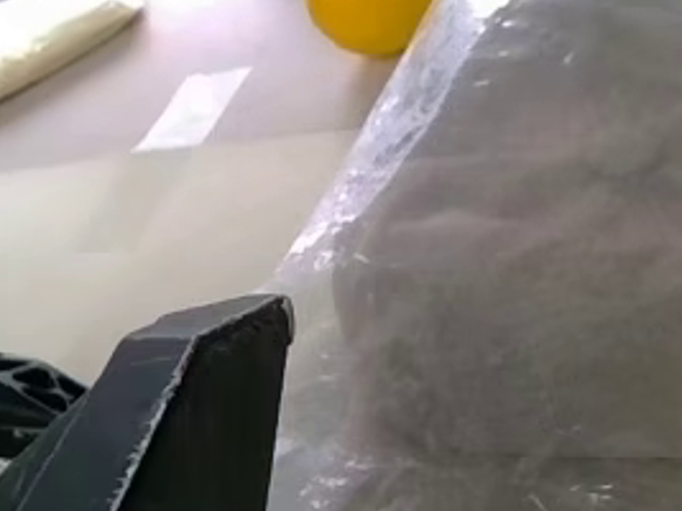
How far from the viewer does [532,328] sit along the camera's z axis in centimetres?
23.3

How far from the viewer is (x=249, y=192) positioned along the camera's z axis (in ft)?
1.363

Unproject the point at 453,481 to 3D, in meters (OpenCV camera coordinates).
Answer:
(0.026, 0.052, 0.228)

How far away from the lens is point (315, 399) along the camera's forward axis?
26.8 centimetres

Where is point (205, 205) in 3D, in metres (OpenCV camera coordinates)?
(-0.053, -0.020, 0.426)

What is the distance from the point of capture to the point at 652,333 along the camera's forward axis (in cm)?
21.6

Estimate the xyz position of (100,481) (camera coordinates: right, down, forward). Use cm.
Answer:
(-1.5, 1.4, 6.5)

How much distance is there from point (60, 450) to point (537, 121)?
218 millimetres

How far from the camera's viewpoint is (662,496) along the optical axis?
7.81 inches

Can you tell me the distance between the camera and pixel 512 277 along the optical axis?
0.794 feet

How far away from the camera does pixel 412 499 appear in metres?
0.232

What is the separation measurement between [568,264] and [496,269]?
18mm

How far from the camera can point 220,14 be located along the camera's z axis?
562 mm

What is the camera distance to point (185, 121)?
49.1 cm

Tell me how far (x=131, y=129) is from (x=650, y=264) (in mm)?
343
